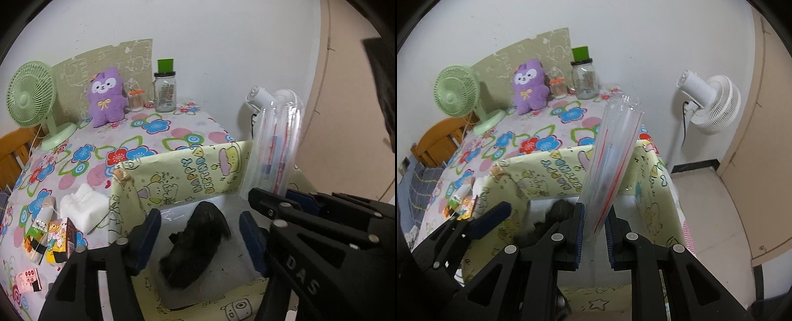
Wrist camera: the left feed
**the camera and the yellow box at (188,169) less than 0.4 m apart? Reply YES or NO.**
YES

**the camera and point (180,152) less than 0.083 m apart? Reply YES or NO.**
NO

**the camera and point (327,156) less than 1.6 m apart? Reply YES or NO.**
YES

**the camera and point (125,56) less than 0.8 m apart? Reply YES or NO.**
YES

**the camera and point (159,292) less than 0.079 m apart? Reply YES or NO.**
NO

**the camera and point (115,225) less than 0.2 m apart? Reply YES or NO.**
YES

